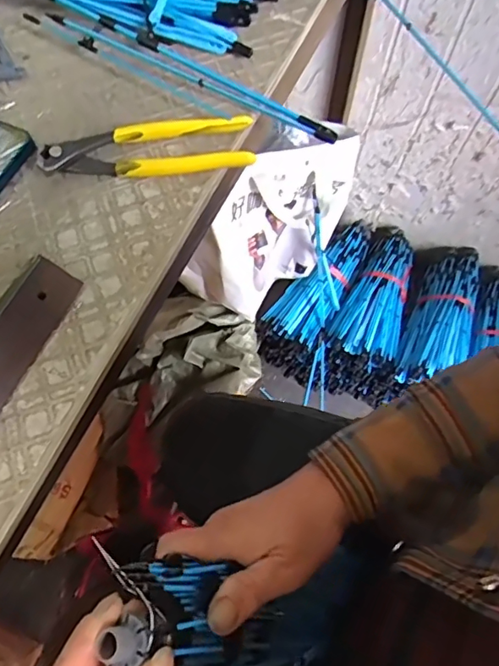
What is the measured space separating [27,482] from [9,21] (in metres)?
0.429

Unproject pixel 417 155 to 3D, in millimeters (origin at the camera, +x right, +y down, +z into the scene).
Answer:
(281, -297, 887)

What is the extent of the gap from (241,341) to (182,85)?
573 millimetres

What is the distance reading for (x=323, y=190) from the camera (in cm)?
80.7

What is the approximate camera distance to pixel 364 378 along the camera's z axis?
3.262ft

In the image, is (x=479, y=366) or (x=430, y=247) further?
(x=430, y=247)

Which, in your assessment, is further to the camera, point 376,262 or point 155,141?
point 376,262

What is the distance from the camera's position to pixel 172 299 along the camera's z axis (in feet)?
3.261

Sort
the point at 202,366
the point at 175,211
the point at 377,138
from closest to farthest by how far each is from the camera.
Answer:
the point at 175,211 < the point at 377,138 < the point at 202,366

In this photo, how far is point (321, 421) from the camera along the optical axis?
51.9 centimetres

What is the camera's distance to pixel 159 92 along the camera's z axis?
1.426 ft

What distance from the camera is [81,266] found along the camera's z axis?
1.235 feet

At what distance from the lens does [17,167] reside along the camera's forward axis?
40.8 centimetres

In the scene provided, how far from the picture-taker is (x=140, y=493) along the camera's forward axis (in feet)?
3.212

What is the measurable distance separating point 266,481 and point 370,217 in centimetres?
69.8

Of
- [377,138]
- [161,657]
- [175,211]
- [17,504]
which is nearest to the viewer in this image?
[161,657]

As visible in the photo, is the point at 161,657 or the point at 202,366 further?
the point at 202,366

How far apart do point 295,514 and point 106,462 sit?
2.569 ft

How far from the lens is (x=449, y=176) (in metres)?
0.886

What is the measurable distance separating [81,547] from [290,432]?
2.143 feet

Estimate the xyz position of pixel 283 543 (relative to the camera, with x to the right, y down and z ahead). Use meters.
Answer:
(0.019, 0.121, 0.300)

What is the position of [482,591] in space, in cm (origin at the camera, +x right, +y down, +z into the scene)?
(10.6, 11.8, 24.2)

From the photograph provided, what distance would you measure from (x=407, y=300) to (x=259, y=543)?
2.593 feet
